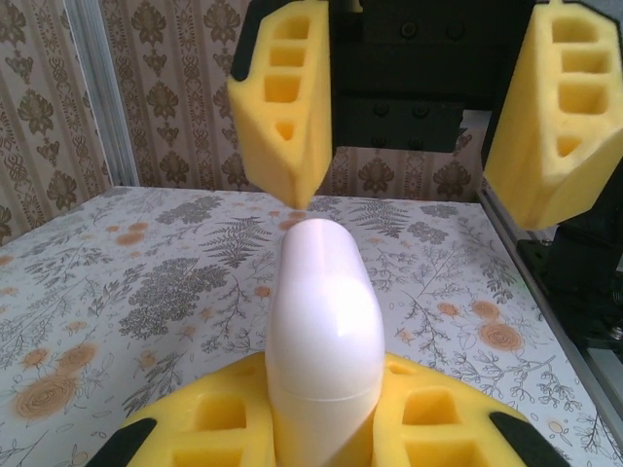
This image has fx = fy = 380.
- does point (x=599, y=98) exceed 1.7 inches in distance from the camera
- Yes
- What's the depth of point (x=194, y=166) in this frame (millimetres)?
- Around 795 millimetres
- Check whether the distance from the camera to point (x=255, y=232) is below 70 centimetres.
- Yes
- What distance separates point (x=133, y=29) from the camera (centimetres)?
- Around 69.2 centimetres
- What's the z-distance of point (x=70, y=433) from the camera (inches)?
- Around 10.8 inches
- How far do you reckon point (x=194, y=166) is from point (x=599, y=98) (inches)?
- Around 30.8 inches
